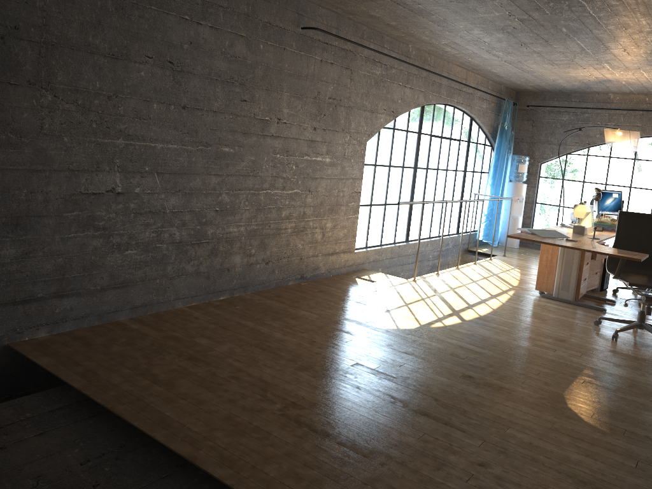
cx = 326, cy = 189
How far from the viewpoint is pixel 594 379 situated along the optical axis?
3574 millimetres

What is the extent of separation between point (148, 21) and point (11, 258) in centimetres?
167

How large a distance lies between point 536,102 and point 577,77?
1766mm

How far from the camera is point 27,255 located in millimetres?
3205

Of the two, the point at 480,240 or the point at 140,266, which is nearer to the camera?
the point at 140,266

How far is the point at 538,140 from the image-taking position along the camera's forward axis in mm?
9050

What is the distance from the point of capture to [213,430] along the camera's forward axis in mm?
2475

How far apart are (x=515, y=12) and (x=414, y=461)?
3516 millimetres

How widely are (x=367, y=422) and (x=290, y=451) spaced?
0.48 meters

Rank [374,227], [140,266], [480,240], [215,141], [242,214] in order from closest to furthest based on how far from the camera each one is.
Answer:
[140,266] → [215,141] → [242,214] → [480,240] → [374,227]

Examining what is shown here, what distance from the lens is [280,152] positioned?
190 inches

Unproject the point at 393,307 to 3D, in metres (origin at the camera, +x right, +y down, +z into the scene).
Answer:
(0.57, 1.00, 4.75)

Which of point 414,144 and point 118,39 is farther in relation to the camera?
point 414,144

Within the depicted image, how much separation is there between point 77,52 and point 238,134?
1.40 metres

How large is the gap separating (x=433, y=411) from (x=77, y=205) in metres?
2.36

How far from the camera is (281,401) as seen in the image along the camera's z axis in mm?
2823

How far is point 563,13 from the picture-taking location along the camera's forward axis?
4.37 meters

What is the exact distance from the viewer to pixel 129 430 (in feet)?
8.39

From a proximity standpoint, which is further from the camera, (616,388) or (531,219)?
(531,219)

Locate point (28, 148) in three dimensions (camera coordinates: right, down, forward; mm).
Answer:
(-1658, -233, 3129)

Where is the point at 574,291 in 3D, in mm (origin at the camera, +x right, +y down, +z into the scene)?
(2448, 998, 5534)

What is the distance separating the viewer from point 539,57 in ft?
20.4

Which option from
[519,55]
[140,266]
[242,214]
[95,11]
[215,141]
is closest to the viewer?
[95,11]
